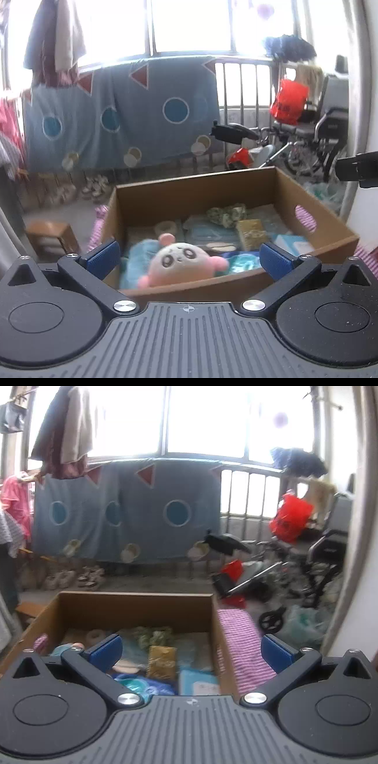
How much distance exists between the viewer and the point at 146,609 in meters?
0.448

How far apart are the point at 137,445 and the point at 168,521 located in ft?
2.510

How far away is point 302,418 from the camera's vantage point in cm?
145.9

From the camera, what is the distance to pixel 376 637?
59.6cm

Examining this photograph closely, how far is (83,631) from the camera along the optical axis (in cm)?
45.5

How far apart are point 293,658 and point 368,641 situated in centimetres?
92.0

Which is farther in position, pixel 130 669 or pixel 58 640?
pixel 58 640

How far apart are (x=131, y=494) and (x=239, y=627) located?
1.403m

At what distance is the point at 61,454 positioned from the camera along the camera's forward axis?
3.171 feet

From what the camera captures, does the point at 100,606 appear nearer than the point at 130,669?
No

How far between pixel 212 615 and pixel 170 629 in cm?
9.4

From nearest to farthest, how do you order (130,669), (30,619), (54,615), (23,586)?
(130,669), (54,615), (30,619), (23,586)

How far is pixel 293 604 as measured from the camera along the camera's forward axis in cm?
118.0

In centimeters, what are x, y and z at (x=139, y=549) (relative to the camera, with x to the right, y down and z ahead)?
(-40.4, -20.9, 173.2)

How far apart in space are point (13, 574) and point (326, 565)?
2055mm

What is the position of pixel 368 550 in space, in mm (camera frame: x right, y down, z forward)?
(749, -114, 674)

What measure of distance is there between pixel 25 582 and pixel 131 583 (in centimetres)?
102.2

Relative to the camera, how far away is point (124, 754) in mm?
34

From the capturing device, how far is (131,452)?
5.295ft

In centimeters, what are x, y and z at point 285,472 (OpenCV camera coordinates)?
(76.0, -82.2, 145.9)

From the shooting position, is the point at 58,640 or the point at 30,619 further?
the point at 30,619

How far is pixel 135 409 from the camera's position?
4.785ft

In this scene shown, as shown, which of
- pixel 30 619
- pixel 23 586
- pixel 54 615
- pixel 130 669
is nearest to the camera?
pixel 130 669
